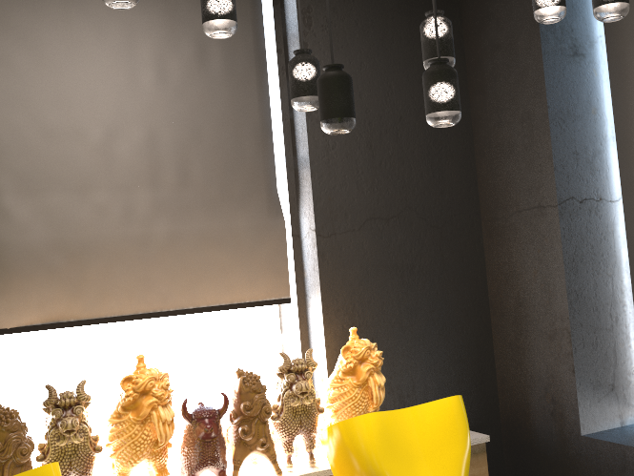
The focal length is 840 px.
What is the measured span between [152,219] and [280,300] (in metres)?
0.85

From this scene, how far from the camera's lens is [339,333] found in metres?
4.63

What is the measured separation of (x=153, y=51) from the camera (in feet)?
14.8

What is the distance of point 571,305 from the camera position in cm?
446

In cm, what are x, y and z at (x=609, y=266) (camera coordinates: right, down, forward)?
(159, 16, 458)

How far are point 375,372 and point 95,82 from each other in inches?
81.1

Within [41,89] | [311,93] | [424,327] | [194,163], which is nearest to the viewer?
[311,93]

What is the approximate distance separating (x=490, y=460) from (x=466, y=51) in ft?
8.02

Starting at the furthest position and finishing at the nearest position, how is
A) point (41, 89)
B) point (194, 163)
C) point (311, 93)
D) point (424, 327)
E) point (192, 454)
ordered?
point (424, 327)
point (194, 163)
point (41, 89)
point (192, 454)
point (311, 93)

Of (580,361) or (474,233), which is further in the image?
(474,233)

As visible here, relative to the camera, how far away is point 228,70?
467 centimetres

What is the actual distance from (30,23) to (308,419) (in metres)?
2.41

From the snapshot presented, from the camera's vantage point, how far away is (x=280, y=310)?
4.99 metres

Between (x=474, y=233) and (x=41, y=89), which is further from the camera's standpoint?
(x=474, y=233)

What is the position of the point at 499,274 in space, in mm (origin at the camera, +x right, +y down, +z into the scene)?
(1071, 212, 4955)

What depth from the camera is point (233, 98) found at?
468 cm

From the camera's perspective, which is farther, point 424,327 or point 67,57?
point 424,327

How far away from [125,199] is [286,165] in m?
0.94

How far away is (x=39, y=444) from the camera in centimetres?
363

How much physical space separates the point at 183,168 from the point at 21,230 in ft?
2.92

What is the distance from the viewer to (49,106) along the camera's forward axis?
425cm

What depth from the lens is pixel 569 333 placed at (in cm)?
445

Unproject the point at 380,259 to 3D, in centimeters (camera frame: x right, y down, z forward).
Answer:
(36, 12, 476)
